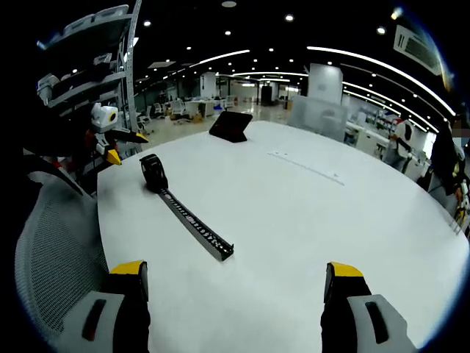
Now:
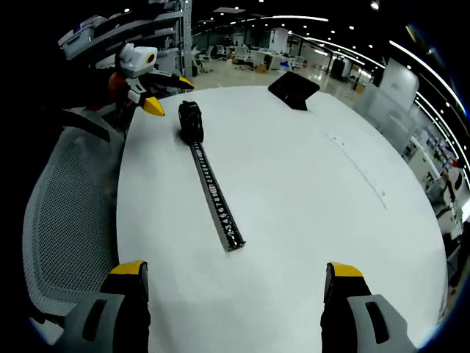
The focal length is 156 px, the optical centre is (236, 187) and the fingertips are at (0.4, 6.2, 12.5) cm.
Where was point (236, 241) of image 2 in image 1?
[225, 248]
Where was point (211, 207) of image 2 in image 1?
[193, 231]
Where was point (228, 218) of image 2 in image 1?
[212, 235]
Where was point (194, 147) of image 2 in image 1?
[162, 193]
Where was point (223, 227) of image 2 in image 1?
[210, 242]
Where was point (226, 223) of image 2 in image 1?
[211, 239]
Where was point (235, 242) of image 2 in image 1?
[225, 250]
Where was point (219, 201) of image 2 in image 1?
[198, 225]
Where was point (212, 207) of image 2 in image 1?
[194, 231]
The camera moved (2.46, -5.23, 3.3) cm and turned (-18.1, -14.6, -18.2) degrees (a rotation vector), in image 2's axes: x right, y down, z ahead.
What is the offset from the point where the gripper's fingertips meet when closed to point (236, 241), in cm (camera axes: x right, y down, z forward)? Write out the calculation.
Match in image 1: (225, 248)
Lens distortion: small
With the camera's turn undone = (225, 248) rotated by (18.1, 14.6, 18.2) degrees = (254, 197)
Shift in y = 197 − 241 = -44 px
Pixels from centre = 197 − 187 = 10 px
Depth = (focal length × move down − pixels from centre × move ahead) ÷ shift = (156 × (-5.23) − 10 × 3.3) ÷ (-44) = (-815.88 − 33) ÷ (-44) = -848.88 ÷ (-44) = 19.3 cm
Right of the camera ≈ 0.0 cm
Down from the camera ≈ 6.9 cm
Offset = (right, down, depth) − fingertips = (0.0, 6.9, 19.3) − (0.4, 6.2, 12.5) = (-0.4, 0.7, 6.8) cm
Between the fingers? no
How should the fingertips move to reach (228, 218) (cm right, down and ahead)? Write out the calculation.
Match in image 1: (212, 235)
Lens distortion: small
With the camera's turn undone = (212, 235) rotated by (18.1, 14.6, 18.2) degrees = (246, 181)
Shift in y = 181 − 218 = -37 px
Pixels from centre = 181 − 187 = -6 px
Depth = (focal length × move down − pixels from centre × move ahead) ÷ shift = (156 × (-5.23) − (-6) × 3.3) ÷ (-37) = (-815.88 − (-19.8)) ÷ (-37) = -796.08 ÷ (-37) = 21.5 cm
Right of the camera = (x − centre x) × depth ÷ focal length = (228 − 236) × 21.5 ÷ 156 = -1.1 cm
Down from the camera = (y − centre y) × depth ÷ focal length = (218 − 187) × 21.5 ÷ 156 = 4.3 cm
Offset = (right, down, depth) − fingertips = (-1.1, 4.3, 21.5) − (0.4, 6.2, 12.5) = (-1.5, -1.9, 9.0) cm
Between the fingers? no
